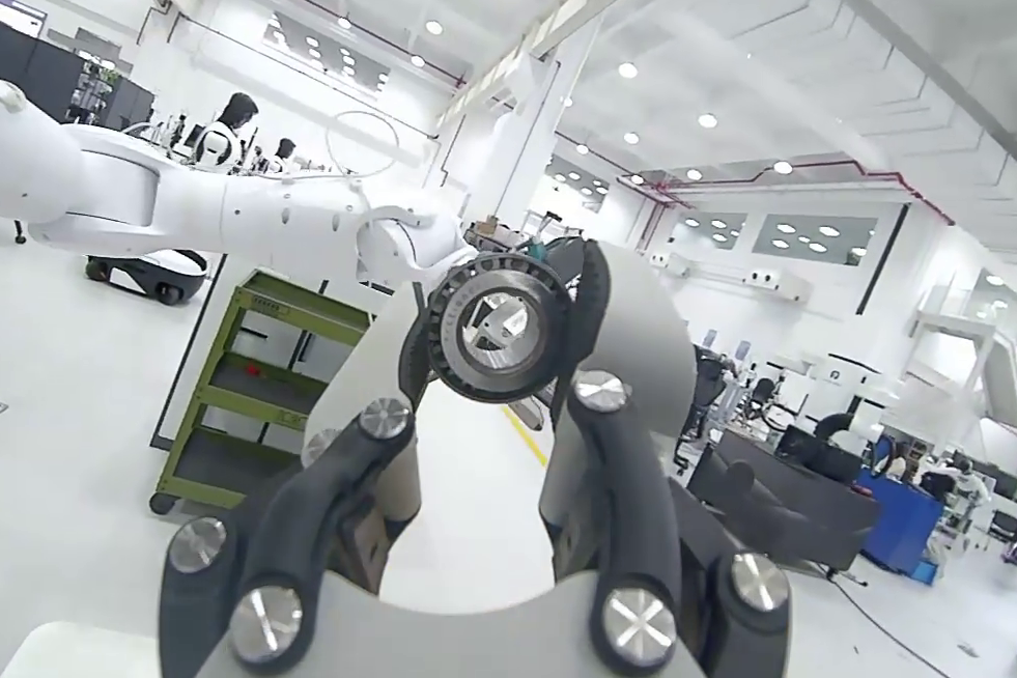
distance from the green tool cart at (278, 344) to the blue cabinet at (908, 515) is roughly 4.635 metres
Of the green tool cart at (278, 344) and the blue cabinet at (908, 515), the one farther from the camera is the blue cabinet.
